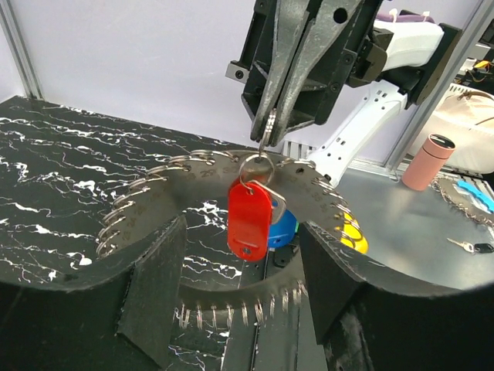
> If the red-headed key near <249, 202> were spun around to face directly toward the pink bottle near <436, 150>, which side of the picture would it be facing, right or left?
right
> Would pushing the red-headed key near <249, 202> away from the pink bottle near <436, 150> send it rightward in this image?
no
